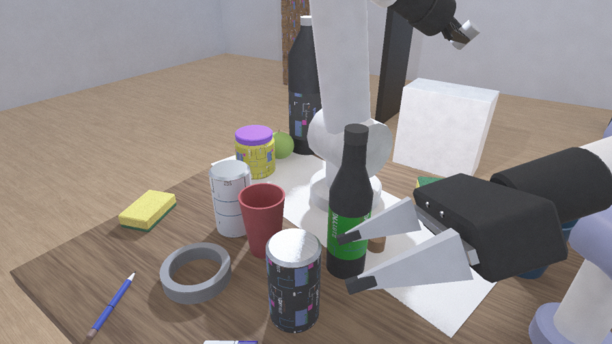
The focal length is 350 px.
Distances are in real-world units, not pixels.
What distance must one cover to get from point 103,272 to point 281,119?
2.353 metres

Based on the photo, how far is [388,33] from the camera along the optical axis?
7.777 ft

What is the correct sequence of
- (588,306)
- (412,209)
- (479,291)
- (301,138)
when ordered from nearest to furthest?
1. (412,209)
2. (588,306)
3. (479,291)
4. (301,138)

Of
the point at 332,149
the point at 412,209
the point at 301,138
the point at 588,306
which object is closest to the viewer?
the point at 412,209

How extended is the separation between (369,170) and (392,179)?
168 mm

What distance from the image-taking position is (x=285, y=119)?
2827 mm

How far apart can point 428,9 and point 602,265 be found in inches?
18.75

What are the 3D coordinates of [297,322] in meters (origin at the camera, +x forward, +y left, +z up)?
(0.432, 0.011, -0.185)

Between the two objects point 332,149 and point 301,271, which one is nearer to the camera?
point 301,271

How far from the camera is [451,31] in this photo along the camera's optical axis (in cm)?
64.5

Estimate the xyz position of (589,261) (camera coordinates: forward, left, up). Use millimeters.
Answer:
(370, -298, -94)

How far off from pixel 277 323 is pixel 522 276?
1.219ft

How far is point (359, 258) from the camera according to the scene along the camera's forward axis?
0.508m

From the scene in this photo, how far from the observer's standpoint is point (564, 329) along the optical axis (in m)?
0.405

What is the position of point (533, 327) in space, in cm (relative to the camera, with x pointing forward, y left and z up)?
(43.3, -28.1, -19.3)

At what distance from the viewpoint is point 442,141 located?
77.54 inches

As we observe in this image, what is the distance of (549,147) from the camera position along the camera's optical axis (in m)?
2.413

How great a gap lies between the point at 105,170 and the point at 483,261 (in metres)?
2.291

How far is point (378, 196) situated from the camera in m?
0.664

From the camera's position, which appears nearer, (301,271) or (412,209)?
(412,209)

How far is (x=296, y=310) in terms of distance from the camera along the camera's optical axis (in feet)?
1.383

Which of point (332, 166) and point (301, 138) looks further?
point (301, 138)

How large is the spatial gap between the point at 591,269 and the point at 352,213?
0.259 m
